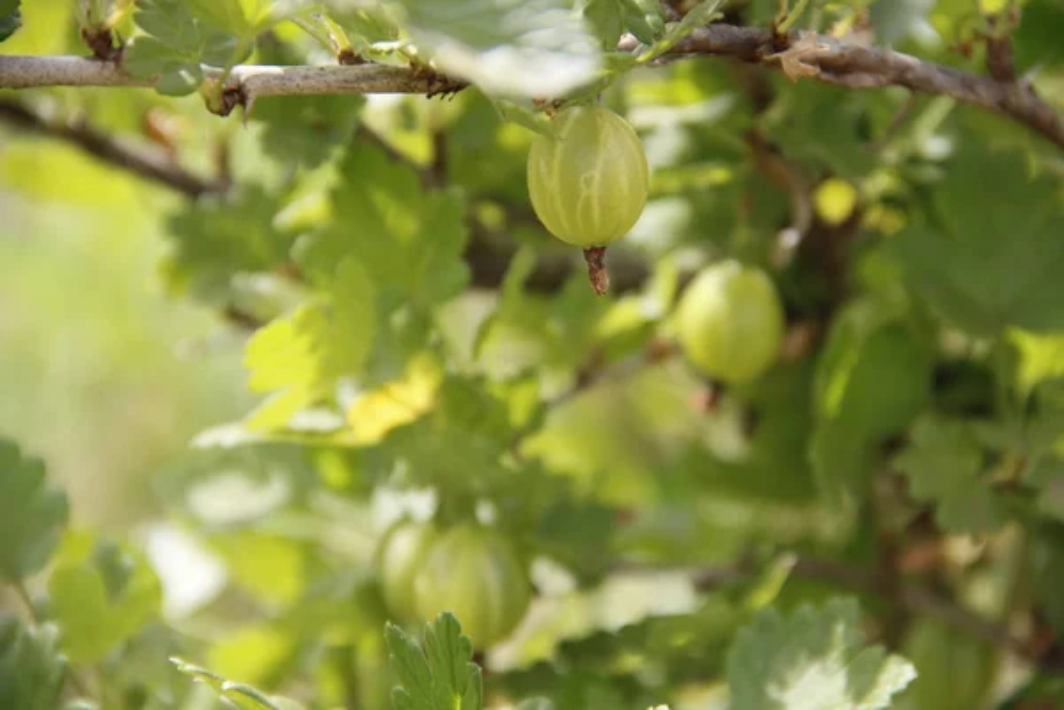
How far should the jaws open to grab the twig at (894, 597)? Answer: My estimate is 0.4 cm.
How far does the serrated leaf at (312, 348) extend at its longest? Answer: It comes to about 3.1 cm.
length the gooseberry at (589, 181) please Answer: About 2.4 cm, I think.
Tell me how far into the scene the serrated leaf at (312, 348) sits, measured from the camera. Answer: 29.6 cm.
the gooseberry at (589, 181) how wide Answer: Around 1.6 cm, I'd say.
